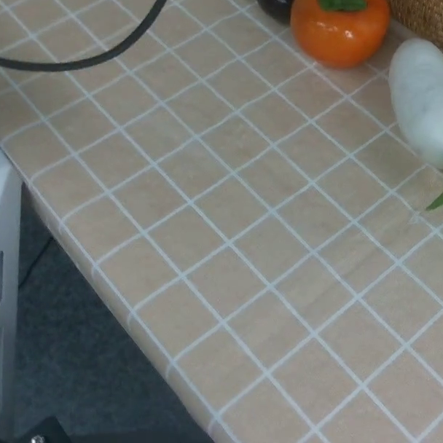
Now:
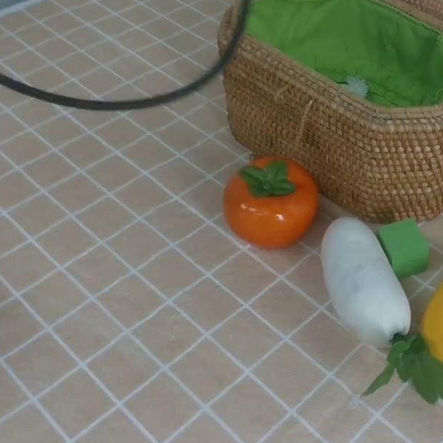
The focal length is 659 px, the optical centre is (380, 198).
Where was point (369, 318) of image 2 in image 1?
[436, 139]
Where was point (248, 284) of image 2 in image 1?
[314, 101]
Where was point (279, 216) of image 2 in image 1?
[348, 33]
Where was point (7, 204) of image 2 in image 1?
[75, 7]
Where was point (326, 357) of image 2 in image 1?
[388, 175]
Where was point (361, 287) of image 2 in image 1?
[429, 107]
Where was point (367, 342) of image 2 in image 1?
[431, 164]
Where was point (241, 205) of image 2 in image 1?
[310, 20]
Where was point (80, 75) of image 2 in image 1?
out of view
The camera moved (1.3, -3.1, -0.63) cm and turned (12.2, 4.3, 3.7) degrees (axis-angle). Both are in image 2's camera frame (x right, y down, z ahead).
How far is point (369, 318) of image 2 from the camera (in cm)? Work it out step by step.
Same point in image 1: (436, 139)
Lens distortion: small
With the camera's turn undone = (436, 139) rotated by (-12.2, -4.3, -3.7) degrees = (387, 278)
Parallax in y = 278 - 318 = -40 px
Pixels from centre = 278 - 198 = 80 px
Depth = (focal length * move down - pixels from centre * move ahead) / parallax = (659 * (-3.1) - 80 * (-0.63)) / (-40) = (-2042.9 - (-50.4)) / (-40) = -1992.5 / (-40) = 49.8 cm
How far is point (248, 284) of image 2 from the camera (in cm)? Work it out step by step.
Same point in image 1: (314, 101)
Lens distortion: small
With the camera's turn undone = (314, 101) rotated by (-12.2, -4.3, -3.7) degrees = (263, 248)
Parallax in y = 248 - 284 = -36 px
Pixels from centre = 248 - 198 = 50 px
Depth = (focal length * move down - pixels from centre * move ahead) / parallax = (659 * (-3.1) - 50 * (-0.63)) / (-36) = (-2042.9 - (-31.5)) / (-36) = -2011.4 / (-36) = 55.9 cm
